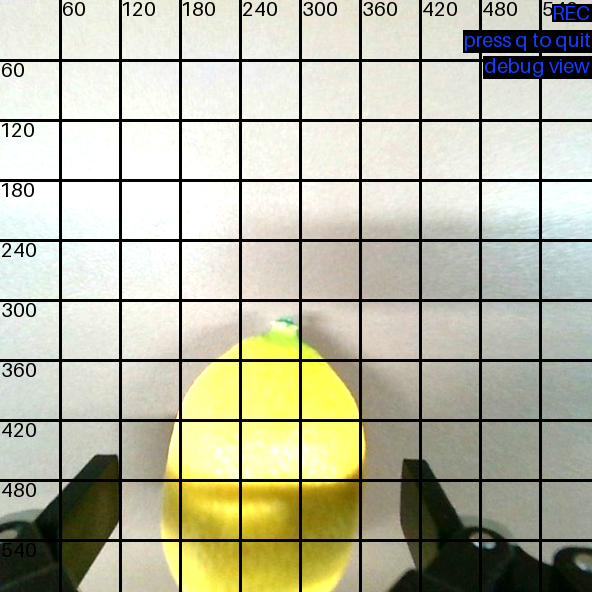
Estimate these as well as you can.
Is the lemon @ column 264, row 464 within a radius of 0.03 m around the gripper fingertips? No
